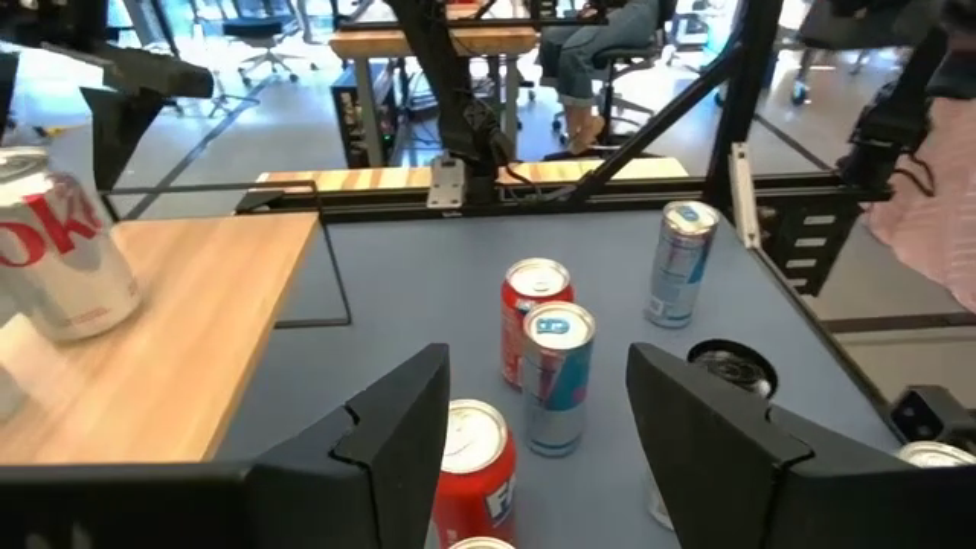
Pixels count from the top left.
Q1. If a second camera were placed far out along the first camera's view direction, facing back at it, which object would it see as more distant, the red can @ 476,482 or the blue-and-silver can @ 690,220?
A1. the red can

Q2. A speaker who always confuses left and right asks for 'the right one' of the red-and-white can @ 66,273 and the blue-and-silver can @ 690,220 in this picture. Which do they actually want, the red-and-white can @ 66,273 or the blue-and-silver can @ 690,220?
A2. the red-and-white can

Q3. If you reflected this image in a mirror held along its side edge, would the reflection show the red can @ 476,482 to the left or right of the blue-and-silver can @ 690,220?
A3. right

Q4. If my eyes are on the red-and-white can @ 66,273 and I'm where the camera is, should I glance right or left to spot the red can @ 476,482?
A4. right

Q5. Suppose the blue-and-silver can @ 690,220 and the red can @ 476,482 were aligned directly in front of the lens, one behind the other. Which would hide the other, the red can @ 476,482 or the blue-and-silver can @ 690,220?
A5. the red can

